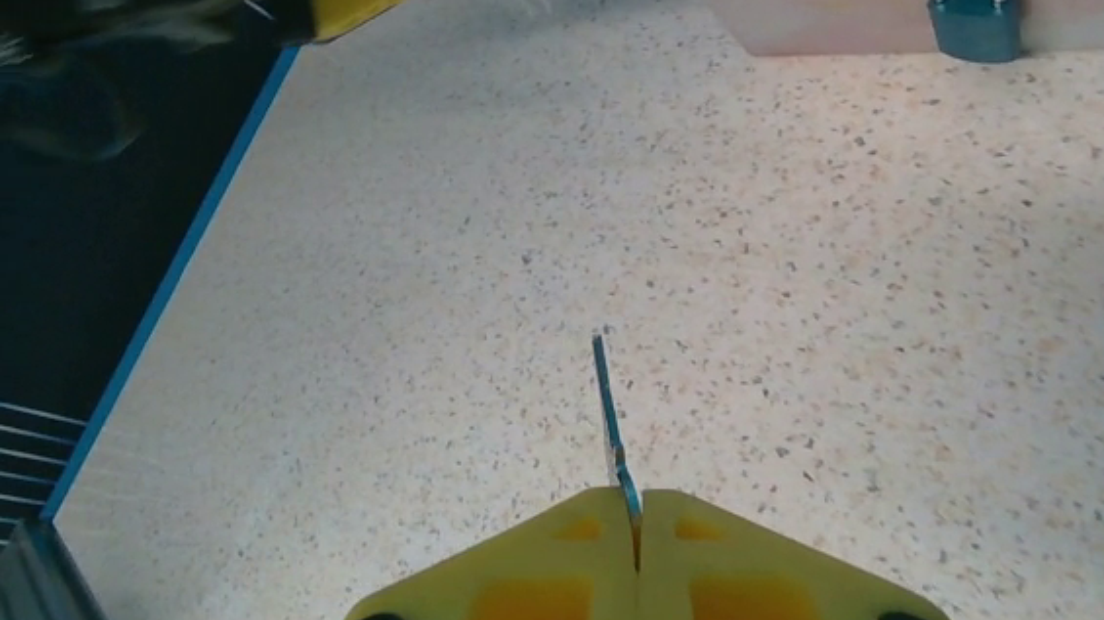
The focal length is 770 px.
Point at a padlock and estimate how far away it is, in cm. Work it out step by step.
Position in the image: (974, 14)
Endpoints: (929, 7), (1020, 7)
Size in the image = 1020 − 929 = 91 px
Real size ≈ 2.5 cm
Depth = focal length × real size / size in the image = 770 × 2.5 / 91 = 21.2 cm
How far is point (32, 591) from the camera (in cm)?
57.0
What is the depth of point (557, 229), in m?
0.364
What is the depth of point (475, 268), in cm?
39.4
